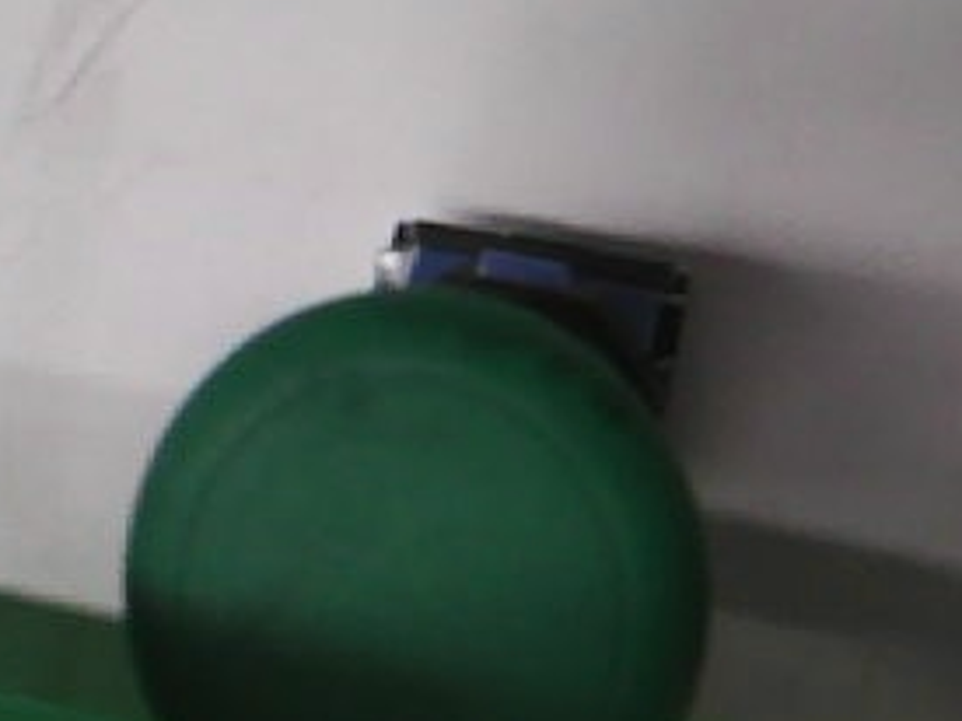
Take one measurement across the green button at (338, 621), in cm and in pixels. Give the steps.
Physical span ≈ 3.8 cm
Opposite edges: (156, 713), (669, 456)
Span in the image = √((669 - 156)² + (713 - 456)²) = 574 px
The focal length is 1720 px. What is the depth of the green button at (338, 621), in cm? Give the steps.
Depth = focal length × physical span / span in the image = 1720 × 3.8 / 574 = 11.4 cm
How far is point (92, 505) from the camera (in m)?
0.19
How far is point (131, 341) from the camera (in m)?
0.19
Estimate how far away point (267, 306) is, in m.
0.19
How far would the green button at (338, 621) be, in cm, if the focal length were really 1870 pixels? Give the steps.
Depth = focal length × physical span / span in the image = 1870 × 3.8 / 574 = 12.4 cm
